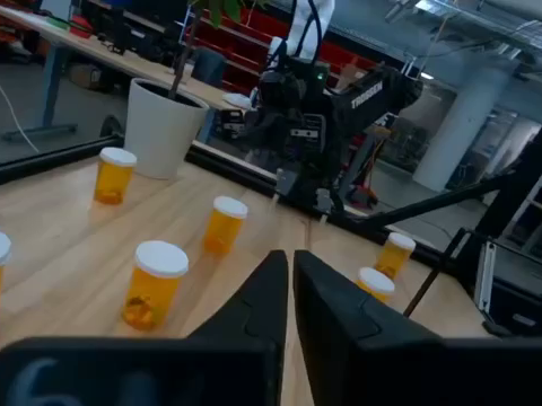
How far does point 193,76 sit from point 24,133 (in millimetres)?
1266

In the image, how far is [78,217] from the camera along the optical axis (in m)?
0.428

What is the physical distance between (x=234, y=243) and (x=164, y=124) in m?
0.220

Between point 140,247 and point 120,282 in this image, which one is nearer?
point 140,247

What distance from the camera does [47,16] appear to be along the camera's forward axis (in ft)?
8.236

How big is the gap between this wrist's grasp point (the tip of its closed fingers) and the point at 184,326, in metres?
0.265

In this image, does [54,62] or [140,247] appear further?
[54,62]

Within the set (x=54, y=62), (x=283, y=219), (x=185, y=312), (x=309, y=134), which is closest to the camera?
(x=185, y=312)

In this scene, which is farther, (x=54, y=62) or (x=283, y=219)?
(x=54, y=62)

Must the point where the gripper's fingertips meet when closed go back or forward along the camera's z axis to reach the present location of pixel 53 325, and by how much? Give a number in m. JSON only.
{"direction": "forward", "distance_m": 0.173}

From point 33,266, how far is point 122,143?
399mm

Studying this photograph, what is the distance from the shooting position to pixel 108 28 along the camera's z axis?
2453mm

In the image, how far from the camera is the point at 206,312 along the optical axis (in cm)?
36.8

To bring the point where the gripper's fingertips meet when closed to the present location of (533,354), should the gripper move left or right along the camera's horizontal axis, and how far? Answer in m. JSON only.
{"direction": "right", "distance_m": 0.019}

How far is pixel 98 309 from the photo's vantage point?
0.315 m

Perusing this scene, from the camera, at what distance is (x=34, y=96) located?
135.07 inches

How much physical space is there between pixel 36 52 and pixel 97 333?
17.031 feet

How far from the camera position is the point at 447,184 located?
5.078 metres

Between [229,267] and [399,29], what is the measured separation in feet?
17.074

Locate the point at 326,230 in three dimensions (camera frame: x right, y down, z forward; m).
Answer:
(0.109, 0.054, 0.724)

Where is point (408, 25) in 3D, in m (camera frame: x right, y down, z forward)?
(1.769, -2.296, 4.756)

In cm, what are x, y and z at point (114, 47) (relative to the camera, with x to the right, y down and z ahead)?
(-104.7, -103.9, 241.3)

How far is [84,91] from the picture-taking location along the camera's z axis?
419.3 cm

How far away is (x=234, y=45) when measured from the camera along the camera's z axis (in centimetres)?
400.2

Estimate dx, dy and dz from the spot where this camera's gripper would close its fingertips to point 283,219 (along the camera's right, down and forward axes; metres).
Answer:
(0.017, 0.011, 0.578)

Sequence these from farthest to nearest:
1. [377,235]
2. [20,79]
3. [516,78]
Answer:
[516,78]
[20,79]
[377,235]

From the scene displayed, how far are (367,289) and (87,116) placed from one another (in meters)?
3.703
